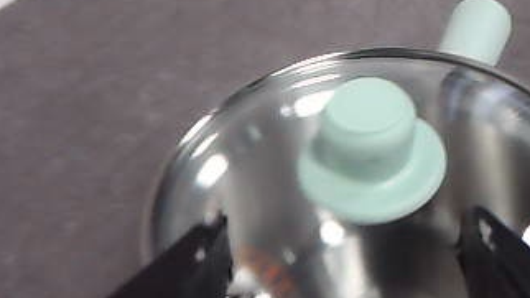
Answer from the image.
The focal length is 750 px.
Say how far the tool tip is from the lid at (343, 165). [cm] A rough figure will do.
Answer:
11 cm
